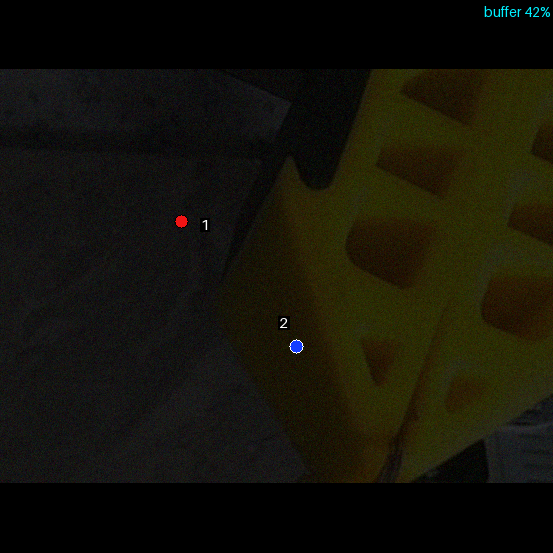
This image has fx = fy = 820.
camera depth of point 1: 655 mm
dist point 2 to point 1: 559 mm
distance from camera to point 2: 104 mm
